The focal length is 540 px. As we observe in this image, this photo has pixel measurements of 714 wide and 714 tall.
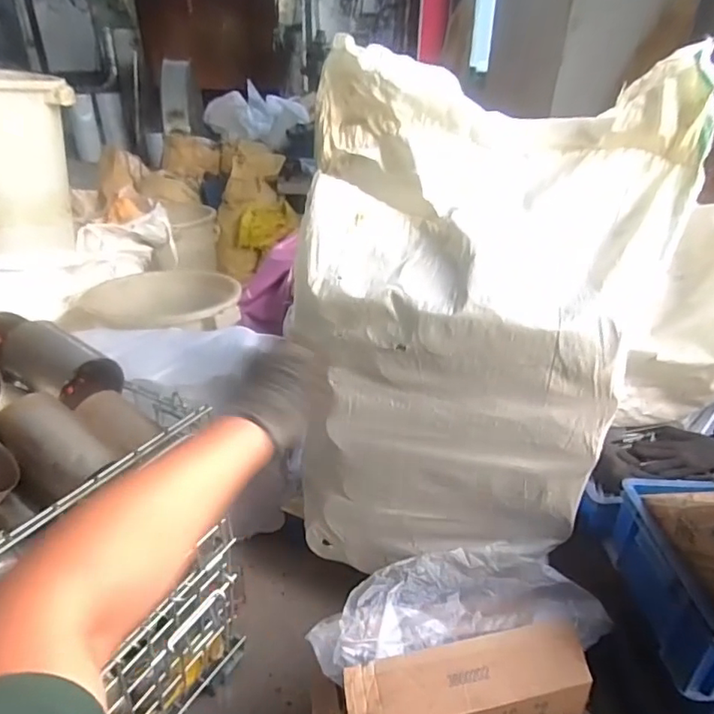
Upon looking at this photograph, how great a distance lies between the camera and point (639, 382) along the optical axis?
1055 millimetres

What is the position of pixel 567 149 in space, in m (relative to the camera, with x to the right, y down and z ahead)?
(0.314, -0.306, 0.844)

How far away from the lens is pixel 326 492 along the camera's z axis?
0.999 meters

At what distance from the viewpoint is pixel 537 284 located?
775 mm

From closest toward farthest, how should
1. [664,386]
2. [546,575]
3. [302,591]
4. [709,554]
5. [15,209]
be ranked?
[709,554], [546,575], [664,386], [302,591], [15,209]

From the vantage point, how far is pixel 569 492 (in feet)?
2.743

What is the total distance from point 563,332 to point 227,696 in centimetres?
86.6

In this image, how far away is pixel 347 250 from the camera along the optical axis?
0.855 metres

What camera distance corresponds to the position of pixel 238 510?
47.65 inches

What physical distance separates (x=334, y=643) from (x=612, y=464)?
614 millimetres

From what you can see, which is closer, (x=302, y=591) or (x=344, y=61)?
(x=344, y=61)

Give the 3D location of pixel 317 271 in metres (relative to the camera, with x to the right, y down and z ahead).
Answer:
(-0.061, -0.131, 0.858)

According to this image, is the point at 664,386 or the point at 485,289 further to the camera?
the point at 664,386

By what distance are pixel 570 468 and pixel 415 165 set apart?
1.683 feet

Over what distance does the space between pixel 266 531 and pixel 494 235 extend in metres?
0.823

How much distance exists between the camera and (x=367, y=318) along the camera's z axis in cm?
84.0

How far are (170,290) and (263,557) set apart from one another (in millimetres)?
854

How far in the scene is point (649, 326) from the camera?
1021 mm

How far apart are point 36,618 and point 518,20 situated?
2164mm

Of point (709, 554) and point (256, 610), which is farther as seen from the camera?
point (256, 610)

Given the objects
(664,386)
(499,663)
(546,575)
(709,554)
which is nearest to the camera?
(709,554)

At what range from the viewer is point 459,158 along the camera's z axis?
0.857 metres

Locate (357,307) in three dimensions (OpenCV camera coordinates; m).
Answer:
(0.000, -0.074, 0.842)
